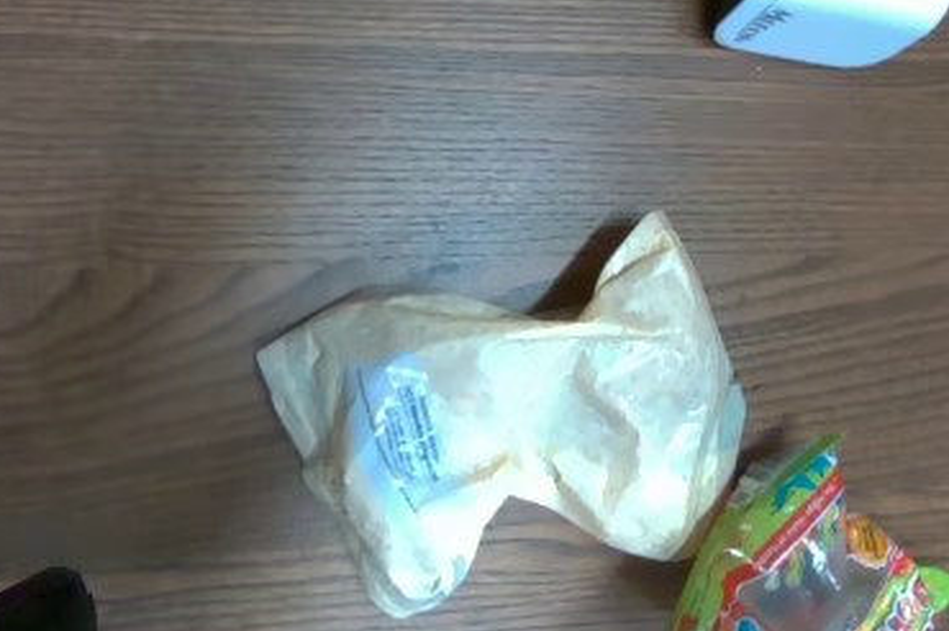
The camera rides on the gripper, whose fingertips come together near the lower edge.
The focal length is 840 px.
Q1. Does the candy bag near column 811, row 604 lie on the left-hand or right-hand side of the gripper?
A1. right

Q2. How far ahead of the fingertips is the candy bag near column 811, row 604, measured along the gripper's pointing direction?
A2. about 7.8 in

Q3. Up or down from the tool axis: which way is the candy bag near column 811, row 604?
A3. down

